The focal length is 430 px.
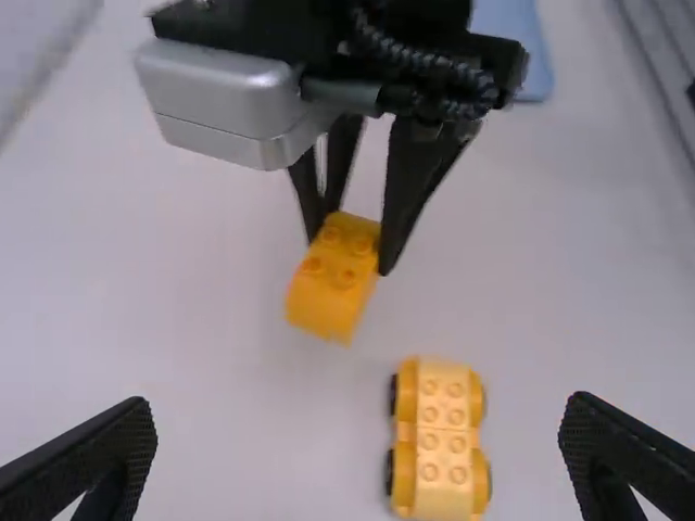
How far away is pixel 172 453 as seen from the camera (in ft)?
0.878

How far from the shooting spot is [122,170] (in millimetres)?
385

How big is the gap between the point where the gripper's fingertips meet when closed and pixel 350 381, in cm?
20.8

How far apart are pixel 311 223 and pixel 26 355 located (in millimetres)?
246

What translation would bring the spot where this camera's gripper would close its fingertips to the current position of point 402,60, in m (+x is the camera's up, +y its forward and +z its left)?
(0.084, 0.008, -0.011)

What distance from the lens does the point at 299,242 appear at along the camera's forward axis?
0.354m

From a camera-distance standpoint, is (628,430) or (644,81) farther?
(644,81)

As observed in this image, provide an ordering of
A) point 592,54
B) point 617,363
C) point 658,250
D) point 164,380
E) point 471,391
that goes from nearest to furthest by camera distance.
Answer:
point 471,391
point 164,380
point 617,363
point 658,250
point 592,54

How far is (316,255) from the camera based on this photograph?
0.187 m

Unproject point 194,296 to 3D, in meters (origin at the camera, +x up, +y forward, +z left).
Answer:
(-0.025, 0.324, 0.124)

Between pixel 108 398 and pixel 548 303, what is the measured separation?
0.330 m

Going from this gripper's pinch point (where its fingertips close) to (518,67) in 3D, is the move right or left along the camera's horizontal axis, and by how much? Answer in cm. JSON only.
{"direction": "right", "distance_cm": 4.7}

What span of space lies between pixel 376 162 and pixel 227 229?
15.2cm

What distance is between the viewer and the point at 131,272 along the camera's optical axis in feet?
1.089

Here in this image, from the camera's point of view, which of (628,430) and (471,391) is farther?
(471,391)

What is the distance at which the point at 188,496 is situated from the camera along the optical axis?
0.838 feet

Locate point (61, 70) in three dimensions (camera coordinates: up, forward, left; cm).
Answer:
(21.0, 45.3, 31.9)

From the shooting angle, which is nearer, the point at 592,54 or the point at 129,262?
the point at 129,262

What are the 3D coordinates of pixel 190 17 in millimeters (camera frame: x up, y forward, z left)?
(50, 85, 34)

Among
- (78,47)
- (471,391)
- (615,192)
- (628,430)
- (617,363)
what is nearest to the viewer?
(628,430)

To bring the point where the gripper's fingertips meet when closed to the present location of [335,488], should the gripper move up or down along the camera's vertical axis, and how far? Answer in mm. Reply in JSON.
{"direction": "down", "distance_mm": 105}

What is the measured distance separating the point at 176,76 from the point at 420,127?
0.075 m

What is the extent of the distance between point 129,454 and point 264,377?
21.5 centimetres

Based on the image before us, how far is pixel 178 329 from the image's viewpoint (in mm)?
310

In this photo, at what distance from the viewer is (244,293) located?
328mm

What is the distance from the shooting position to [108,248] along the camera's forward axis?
343 millimetres

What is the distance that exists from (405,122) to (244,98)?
65mm
